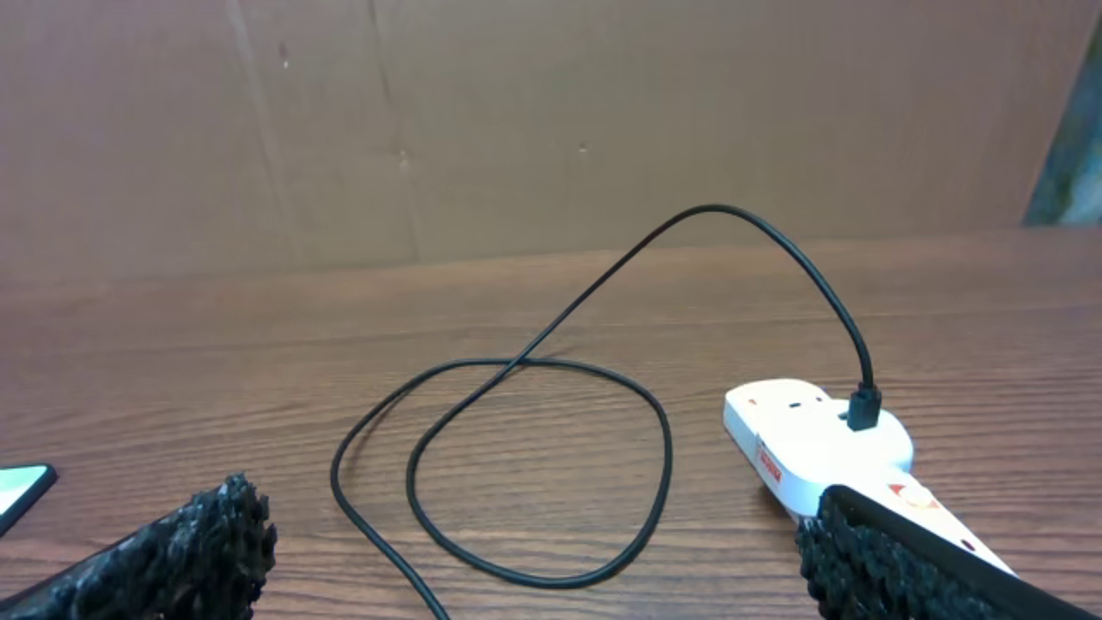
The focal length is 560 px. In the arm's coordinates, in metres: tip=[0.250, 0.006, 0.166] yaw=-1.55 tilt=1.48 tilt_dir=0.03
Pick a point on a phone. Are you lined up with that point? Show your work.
Phone: at (37, 481)
Spot straight below the gripper: below the picture
Offset right in the picture ≈ -0.347 m
Offset up in the picture ≈ 0.187 m
Picture right, in the arm's axes = (cos(yaw), sin(yaw)) = (cos(-1.55), sin(-1.55)) = (0.021, -1.000)
Picture up, in the arm's axes = (-sin(yaw), cos(yaw)) = (1.000, 0.021)
Move = offset right × picture right + offset up × picture up = -0.347 × (0.021, -1.000) + 0.187 × (1.000, 0.021) = (0.180, 0.351) m
Target = tip + move = (0.250, 0.006) + (0.180, 0.351) = (0.430, 0.357) m
Length of the move = √(0.180² + 0.351²) = 0.394 m
Lined up (within 0.02 m)? 0.394 ≥ 0.02, so no
